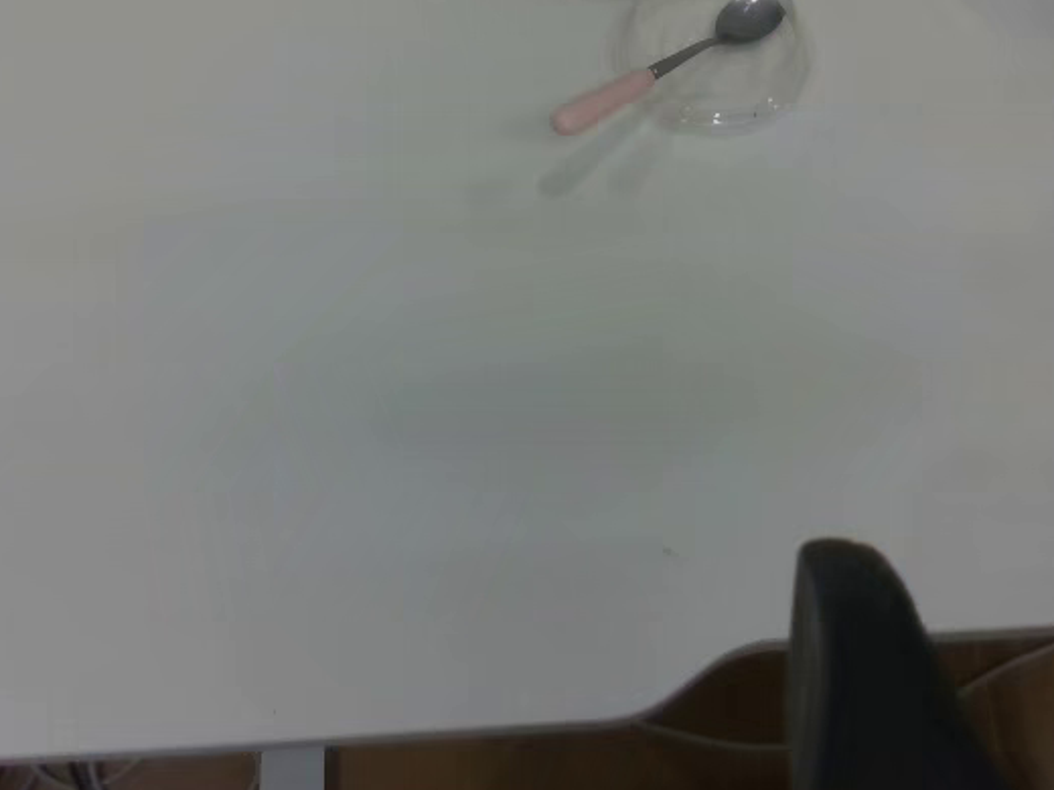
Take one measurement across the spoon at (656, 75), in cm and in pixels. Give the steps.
Physical span ≈ 12.1 cm
Endpoints: (562, 134), (777, 0)
Span in the image = sqrt((777 - 562)^2 + (134 - 0)^2) = 253 px
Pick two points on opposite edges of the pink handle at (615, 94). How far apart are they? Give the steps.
Physical span ≈ 5.1 cm
Endpoints: (554, 128), (652, 75)
Span in the image = sqrt((652 - 554)^2 + (128 - 75)^2) = 111 px
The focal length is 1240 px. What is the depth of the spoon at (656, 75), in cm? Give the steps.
Depth = focal length * physical span / span in the image = 1240 * 12.1 / 253 = 59.3 cm
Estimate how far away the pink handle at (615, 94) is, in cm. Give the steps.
Depth = focal length * physical span / span in the image = 1240 * 5.1 / 111 = 57.0 cm
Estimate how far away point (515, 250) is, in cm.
52.9
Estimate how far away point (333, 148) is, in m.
0.551
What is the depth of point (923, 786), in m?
0.082
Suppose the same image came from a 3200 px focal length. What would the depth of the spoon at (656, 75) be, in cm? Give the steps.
Depth = focal length * physical span / span in the image = 3200 * 12.1 / 253 = 153.0 cm
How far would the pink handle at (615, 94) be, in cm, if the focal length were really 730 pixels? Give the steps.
Depth = focal length * physical span / span in the image = 730 * 5.1 / 111 = 33.5 cm
